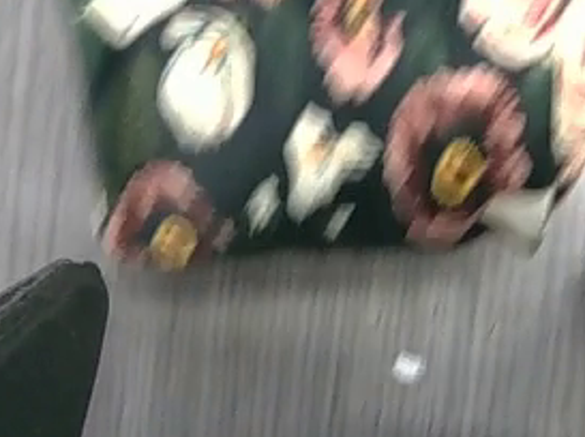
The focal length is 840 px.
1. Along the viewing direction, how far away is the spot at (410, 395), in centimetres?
Around 15.8 centimetres.
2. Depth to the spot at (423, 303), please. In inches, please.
Around 6.2 inches.
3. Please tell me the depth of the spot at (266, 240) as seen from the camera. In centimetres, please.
Around 12.0 centimetres.
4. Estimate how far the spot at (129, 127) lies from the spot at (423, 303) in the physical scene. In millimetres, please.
Around 70 millimetres.
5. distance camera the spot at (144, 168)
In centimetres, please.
Around 11.4 centimetres.
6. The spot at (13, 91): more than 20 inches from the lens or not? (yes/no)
No.
